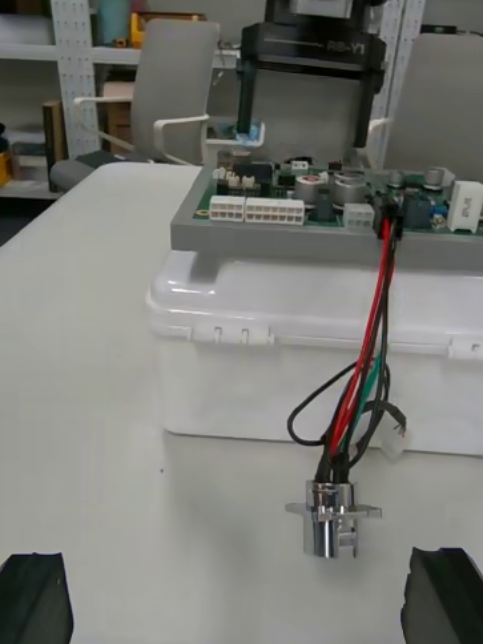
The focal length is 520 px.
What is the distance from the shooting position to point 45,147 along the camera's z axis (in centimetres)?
249.9

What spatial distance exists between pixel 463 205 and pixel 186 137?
159.5 centimetres

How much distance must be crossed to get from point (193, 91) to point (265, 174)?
1542mm

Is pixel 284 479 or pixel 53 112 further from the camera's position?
pixel 53 112

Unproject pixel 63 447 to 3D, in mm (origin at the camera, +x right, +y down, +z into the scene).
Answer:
(-112, 79, 326)

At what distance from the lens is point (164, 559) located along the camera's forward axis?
0.260 metres

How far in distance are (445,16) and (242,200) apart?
2.822 meters

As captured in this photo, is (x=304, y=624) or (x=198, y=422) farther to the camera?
(x=198, y=422)

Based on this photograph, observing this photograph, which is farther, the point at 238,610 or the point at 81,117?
the point at 81,117

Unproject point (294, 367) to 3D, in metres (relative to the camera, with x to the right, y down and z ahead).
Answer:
(0.032, 0.028, 0.316)

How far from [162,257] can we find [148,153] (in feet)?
4.676

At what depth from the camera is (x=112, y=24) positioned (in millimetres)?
2355

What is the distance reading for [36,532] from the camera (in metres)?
0.270

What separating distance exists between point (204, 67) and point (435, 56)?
2.490 ft

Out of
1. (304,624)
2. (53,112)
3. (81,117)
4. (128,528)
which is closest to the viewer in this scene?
(304,624)

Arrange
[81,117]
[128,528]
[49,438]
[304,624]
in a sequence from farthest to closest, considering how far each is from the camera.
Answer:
[81,117], [49,438], [128,528], [304,624]

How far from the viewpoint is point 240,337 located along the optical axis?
306mm

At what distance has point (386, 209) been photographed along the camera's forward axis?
0.280 meters

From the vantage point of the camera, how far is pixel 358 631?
0.230 meters

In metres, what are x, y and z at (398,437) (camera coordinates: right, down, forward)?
(0.100, 0.074, 0.330)

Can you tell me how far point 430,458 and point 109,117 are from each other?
213.4 cm

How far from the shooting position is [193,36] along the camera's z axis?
175.2 centimetres

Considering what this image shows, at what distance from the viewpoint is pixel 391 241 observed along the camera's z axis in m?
0.270
